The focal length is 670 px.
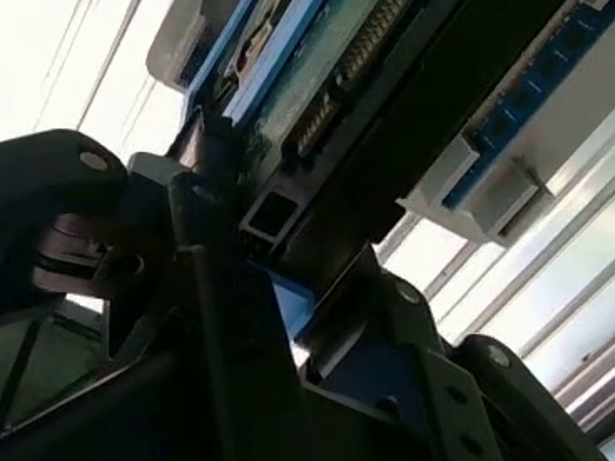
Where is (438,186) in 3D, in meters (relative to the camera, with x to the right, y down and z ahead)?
(0.062, -0.021, 0.330)

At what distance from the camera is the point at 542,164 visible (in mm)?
348

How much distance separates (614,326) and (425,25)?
14.70 inches

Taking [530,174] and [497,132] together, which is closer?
[497,132]

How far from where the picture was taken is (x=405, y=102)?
0.355ft

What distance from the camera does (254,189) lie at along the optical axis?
11.9 cm

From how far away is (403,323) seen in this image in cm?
11.6

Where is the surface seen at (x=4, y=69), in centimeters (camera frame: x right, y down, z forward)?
(-14.7, -7.8, 30.4)

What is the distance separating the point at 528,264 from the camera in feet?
1.29

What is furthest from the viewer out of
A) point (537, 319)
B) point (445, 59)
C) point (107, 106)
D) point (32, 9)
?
point (537, 319)

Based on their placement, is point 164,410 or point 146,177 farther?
point 146,177

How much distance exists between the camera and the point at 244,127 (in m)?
0.14

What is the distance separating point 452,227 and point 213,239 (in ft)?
0.92

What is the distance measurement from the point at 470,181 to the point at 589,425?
0.24m

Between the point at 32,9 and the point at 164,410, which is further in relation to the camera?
the point at 32,9

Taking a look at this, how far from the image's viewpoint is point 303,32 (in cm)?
13.6

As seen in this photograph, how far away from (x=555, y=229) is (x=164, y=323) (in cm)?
33.0

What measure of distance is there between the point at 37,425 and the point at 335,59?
0.07 meters

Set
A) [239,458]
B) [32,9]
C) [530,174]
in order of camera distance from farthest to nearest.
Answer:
[530,174], [32,9], [239,458]

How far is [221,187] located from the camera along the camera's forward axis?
12.2 cm

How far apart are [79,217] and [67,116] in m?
0.24

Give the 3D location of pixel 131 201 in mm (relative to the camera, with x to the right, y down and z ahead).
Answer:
(-30, -5, 110)

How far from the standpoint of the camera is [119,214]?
107mm
